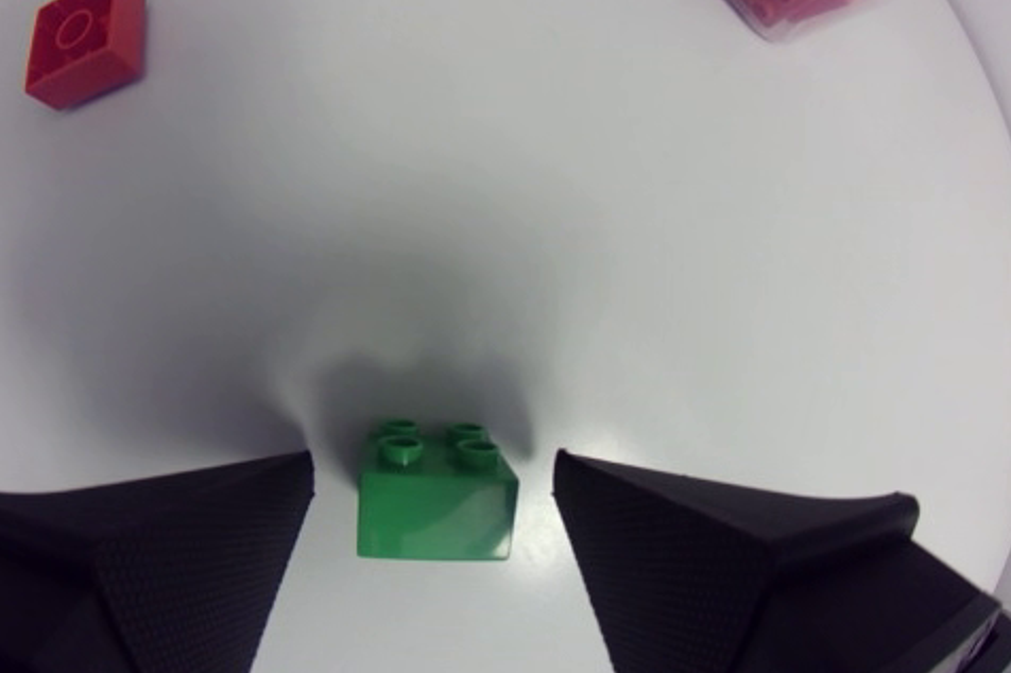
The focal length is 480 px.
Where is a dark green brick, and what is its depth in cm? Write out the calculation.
Location: (438, 495)
Edges: (361, 487), (518, 494)
Size in the image = sqrt((518 - 361)^2 + (494 - 487)^2) = 157 px
Actual size ≈ 3.0 cm
Depth = focal length * actual size / size in the image = 480 * 3.0 / 157 = 9.2 cm
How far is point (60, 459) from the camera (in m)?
0.111
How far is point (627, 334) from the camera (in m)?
0.124
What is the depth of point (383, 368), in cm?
11.9
